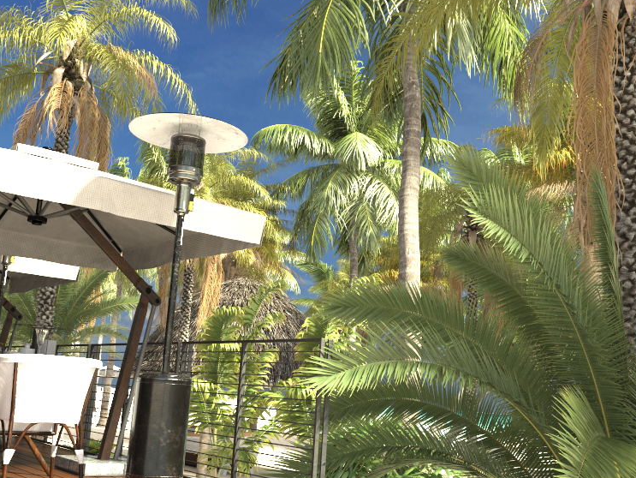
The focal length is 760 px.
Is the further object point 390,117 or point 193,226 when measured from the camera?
point 390,117

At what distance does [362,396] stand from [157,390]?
8.83 ft

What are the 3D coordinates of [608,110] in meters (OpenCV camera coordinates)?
(2.79, -1.24, 7.28)

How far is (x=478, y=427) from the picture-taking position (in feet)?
19.4

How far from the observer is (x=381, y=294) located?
19.5 ft

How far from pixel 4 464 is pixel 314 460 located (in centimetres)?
172

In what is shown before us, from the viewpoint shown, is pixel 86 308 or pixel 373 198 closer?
pixel 86 308

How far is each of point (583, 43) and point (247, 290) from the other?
18289 mm

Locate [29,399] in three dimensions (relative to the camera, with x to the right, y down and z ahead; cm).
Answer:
(-163, 91, 431)

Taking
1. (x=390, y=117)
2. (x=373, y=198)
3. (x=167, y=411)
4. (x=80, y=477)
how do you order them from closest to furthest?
(x=167, y=411) < (x=80, y=477) < (x=390, y=117) < (x=373, y=198)

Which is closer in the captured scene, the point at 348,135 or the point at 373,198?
the point at 348,135

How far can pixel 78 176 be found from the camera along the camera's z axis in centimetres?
455

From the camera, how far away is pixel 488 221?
4.39 meters

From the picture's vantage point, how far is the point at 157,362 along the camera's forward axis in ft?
75.0

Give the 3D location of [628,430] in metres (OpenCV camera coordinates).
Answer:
(2.20, 1.36, 5.34)

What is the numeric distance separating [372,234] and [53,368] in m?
25.2

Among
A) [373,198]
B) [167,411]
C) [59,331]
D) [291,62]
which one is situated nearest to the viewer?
[167,411]

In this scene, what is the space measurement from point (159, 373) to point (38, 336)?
4.77 feet

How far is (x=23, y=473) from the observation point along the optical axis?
526 cm

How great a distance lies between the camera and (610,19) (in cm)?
767

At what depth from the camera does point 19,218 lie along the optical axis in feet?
21.0

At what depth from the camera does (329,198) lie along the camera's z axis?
92.4 ft

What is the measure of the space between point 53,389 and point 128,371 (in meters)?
1.47
